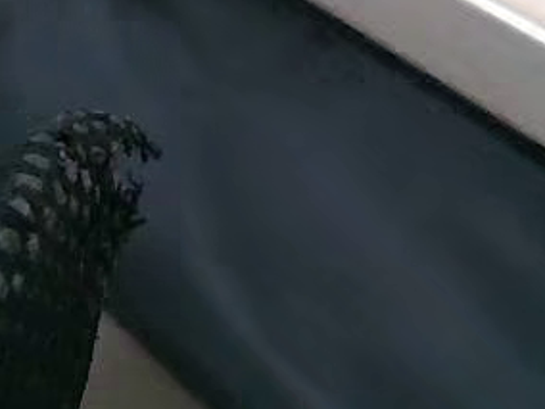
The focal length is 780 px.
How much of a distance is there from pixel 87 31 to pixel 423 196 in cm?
12.2

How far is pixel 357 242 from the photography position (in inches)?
7.89

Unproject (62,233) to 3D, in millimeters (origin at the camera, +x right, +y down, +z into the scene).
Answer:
(-21, 3, 79)

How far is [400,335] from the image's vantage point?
0.184 meters

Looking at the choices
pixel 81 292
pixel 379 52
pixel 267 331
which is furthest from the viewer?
pixel 379 52

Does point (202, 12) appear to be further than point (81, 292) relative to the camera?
Yes

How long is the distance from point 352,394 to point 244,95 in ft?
0.321

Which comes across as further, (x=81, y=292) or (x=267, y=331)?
(x=267, y=331)

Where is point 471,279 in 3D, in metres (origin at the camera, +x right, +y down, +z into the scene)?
(0.049, 0.018, 0.194)

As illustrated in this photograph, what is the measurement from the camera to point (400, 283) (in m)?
0.193

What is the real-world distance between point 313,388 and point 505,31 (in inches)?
4.12

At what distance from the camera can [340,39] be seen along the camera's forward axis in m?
0.251

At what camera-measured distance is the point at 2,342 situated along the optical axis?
66 millimetres

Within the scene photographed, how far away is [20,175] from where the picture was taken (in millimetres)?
78

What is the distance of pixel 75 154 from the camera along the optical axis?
8.7 centimetres

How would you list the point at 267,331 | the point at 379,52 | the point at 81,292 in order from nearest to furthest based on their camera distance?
the point at 81,292
the point at 267,331
the point at 379,52

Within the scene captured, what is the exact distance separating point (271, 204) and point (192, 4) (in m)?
0.090

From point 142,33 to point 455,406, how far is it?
0.493ft

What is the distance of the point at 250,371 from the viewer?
0.180 metres

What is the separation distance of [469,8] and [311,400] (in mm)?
111

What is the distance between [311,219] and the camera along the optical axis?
0.205 meters

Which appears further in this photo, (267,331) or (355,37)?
(355,37)

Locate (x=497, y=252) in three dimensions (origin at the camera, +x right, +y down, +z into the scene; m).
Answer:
(0.057, 0.012, 0.199)
